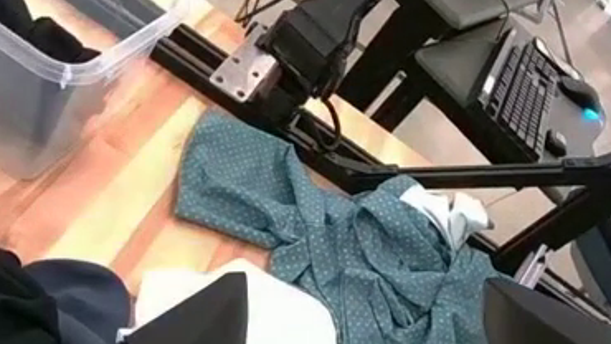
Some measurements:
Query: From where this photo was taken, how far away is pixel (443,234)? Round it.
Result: 0.60 m
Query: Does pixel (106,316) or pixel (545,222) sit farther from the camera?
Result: pixel (545,222)
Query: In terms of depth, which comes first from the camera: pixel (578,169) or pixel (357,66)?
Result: pixel (578,169)
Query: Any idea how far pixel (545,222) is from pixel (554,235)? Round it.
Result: 0.02 m
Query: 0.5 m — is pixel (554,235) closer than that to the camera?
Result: no
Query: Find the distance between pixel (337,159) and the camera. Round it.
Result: 0.68 m
